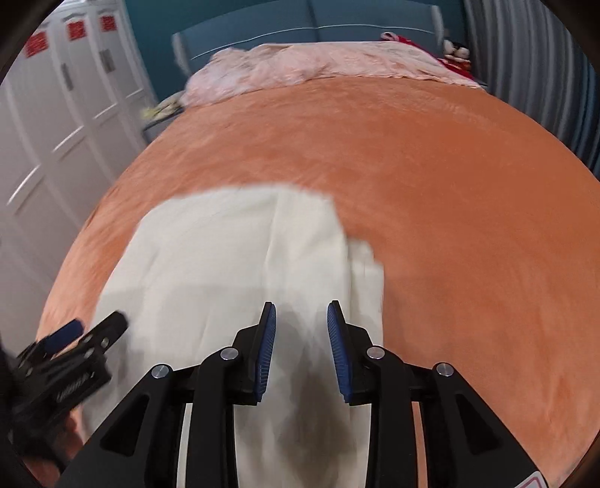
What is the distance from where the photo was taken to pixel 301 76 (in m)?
0.89

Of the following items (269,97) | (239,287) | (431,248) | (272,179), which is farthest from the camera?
(269,97)

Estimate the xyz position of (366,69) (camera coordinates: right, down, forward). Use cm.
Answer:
(33.1, -93.3, 87.8)

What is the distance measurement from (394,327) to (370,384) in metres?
0.14

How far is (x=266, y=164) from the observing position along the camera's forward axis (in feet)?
1.32

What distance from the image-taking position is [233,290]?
15.8cm

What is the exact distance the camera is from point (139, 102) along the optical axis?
119.8 centimetres

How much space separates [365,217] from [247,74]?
45.08 inches

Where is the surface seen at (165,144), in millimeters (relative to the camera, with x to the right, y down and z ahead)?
(-486, -388, 669)

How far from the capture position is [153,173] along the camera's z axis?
1.695ft

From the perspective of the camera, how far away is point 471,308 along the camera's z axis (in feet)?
0.59

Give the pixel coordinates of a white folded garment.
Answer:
(225,255)

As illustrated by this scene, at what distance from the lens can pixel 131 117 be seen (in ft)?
3.76

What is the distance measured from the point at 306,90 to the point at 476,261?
34.37 inches

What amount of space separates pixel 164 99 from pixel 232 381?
2.19m

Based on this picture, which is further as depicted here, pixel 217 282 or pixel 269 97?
pixel 269 97

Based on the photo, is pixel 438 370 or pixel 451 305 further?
pixel 451 305

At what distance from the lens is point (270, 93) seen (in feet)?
2.74

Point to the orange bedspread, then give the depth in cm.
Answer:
(469, 225), 24.1 cm
